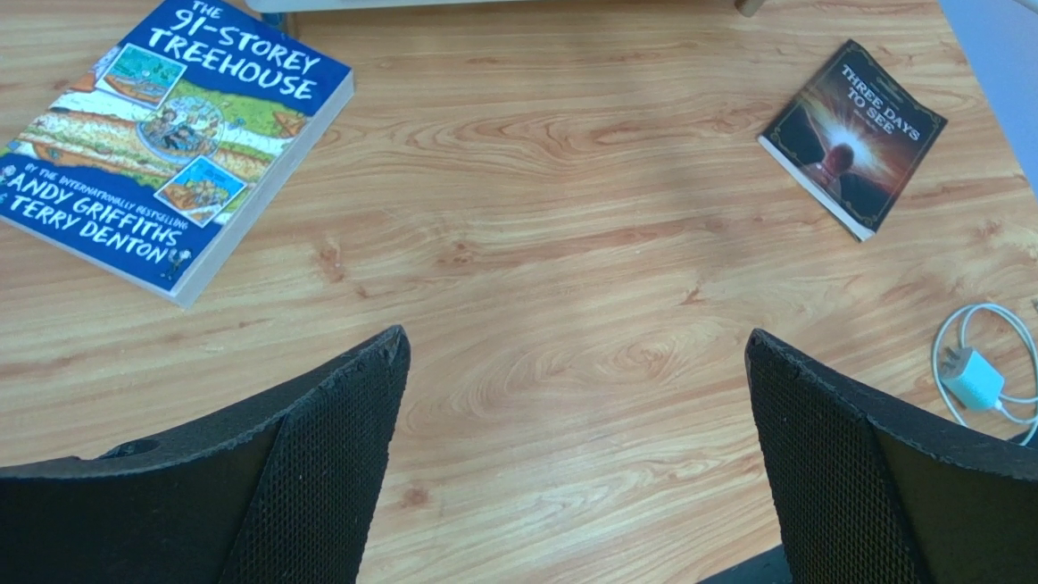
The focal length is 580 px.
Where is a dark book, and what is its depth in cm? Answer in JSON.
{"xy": [854, 132], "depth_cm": 60.4}
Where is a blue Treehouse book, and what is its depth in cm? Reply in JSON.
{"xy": [168, 136], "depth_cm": 37.0}
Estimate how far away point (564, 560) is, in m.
0.391
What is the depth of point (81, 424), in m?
0.330
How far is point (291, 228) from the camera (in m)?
0.403
